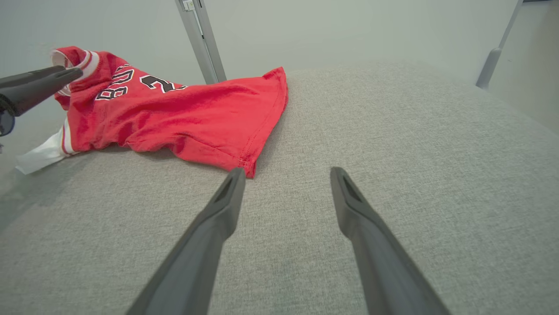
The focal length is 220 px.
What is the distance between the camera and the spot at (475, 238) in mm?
About 146 millimeters.

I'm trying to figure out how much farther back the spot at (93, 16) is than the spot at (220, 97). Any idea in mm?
About 269 millimeters.

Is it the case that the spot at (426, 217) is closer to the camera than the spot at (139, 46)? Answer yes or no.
Yes.

